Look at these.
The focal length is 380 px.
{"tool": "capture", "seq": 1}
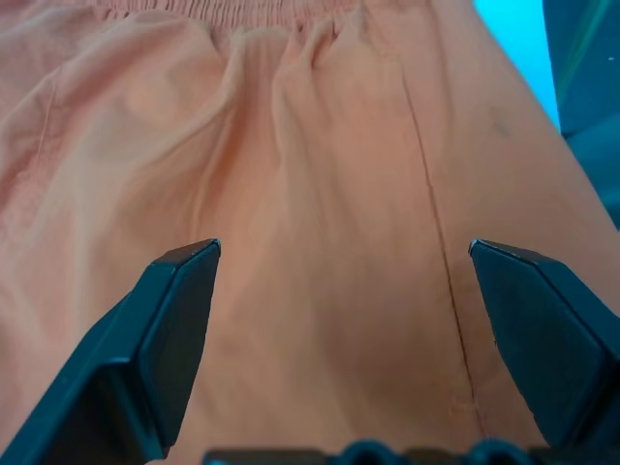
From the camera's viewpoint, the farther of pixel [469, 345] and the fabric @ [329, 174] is the fabric @ [329, 174].
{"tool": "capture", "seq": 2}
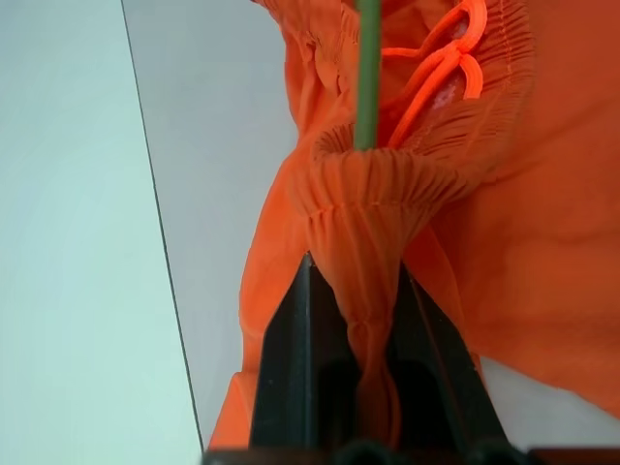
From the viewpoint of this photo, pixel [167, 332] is 29 cm away.
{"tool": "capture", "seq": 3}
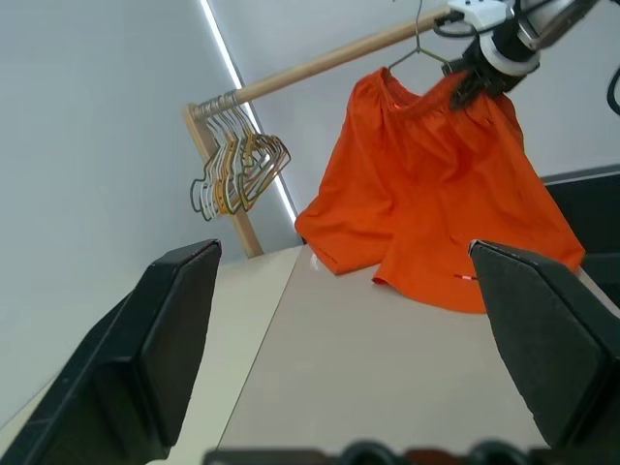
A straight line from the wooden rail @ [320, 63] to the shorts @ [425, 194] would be 30 cm long.
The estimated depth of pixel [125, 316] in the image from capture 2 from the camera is 31 cm.
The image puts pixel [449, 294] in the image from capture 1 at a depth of 13 cm.
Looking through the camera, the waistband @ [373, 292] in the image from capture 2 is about 6 cm away.
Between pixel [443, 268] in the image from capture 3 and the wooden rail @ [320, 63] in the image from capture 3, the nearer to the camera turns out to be pixel [443, 268] in the image from capture 3.
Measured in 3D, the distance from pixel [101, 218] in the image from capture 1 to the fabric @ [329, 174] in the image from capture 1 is 9 cm.
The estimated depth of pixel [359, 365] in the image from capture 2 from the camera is 6 cm.
